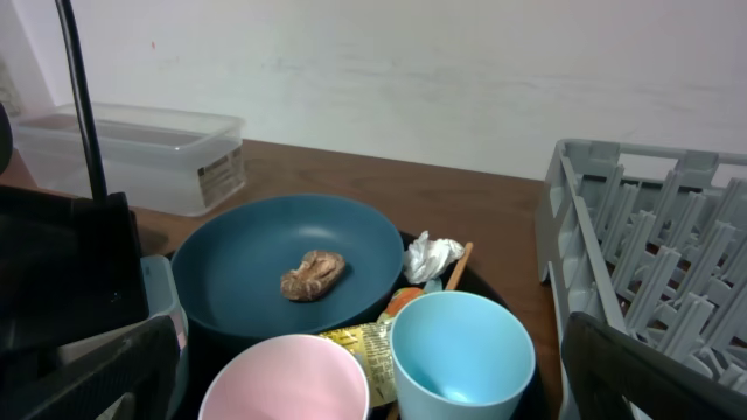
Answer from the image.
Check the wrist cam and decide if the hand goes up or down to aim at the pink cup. down
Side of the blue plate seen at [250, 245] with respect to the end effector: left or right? left
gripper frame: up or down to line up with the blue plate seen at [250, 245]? down
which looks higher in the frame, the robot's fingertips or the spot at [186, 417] the robot's fingertips
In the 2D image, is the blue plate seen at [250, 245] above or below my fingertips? above
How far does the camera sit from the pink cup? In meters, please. approx. 0.212 metres
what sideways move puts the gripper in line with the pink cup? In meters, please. left by 0.043 metres
